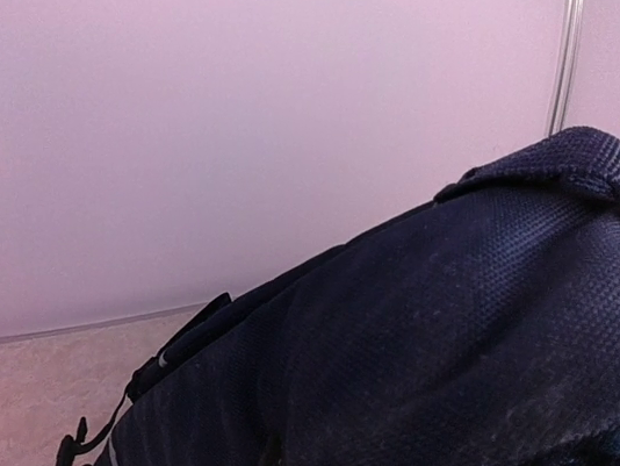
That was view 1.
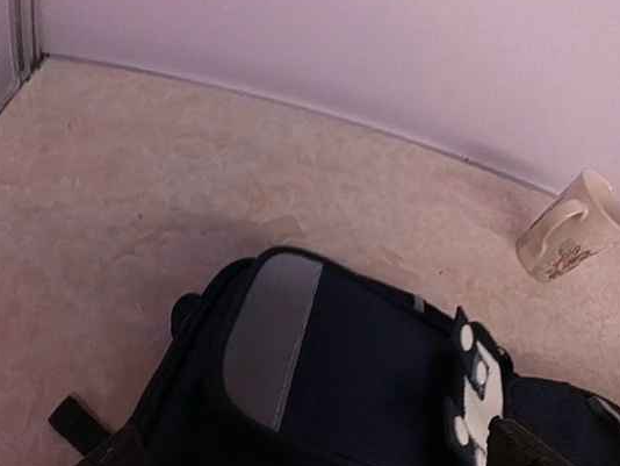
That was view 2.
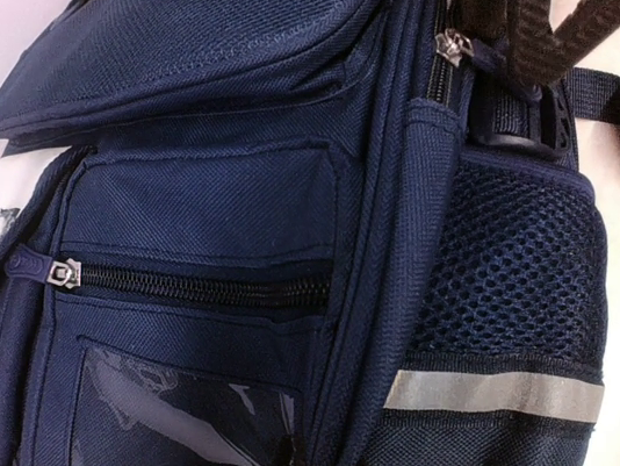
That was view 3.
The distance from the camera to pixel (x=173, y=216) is 120 millimetres.
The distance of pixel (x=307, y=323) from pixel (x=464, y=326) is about 39 millimetres.
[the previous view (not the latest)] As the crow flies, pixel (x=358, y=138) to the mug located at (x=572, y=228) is 287 millimetres.
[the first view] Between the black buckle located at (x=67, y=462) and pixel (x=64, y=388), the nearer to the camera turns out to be the black buckle located at (x=67, y=462).
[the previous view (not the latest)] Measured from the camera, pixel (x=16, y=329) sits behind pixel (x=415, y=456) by 54 millimetres.
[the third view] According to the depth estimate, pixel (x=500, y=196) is 105 millimetres from the camera.
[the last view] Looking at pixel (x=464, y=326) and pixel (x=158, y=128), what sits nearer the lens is pixel (x=464, y=326).
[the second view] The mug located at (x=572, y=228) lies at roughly 406 millimetres from the camera.
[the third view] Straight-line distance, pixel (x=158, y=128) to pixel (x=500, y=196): 108 millimetres.
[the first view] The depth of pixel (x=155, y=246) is 560 millimetres.
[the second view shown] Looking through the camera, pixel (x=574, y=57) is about 448 millimetres away.
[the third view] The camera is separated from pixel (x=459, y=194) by 107 millimetres.
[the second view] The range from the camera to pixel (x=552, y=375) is 390 millimetres.
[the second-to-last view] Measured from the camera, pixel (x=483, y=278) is 441 millimetres away.
